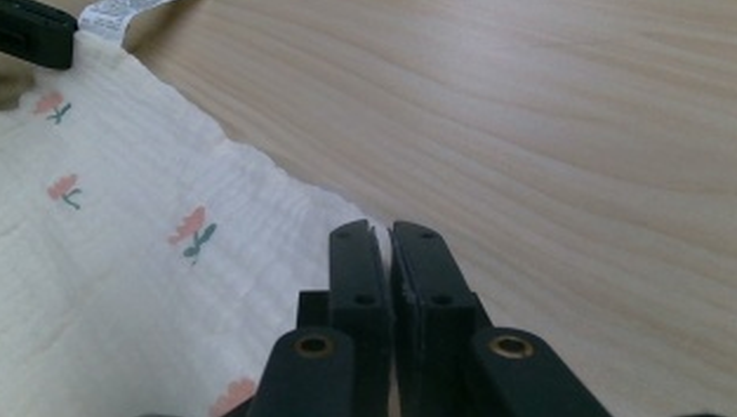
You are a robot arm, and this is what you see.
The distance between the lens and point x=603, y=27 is 20.6 cm.
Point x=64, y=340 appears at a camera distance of 16.8 cm.
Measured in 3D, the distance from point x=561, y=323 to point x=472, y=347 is 7.9 cm.
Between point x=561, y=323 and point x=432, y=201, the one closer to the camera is point x=561, y=323.
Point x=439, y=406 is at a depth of 7.4 cm.
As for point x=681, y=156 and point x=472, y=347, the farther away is point x=681, y=156.
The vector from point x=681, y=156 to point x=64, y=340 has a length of 20.9 cm.
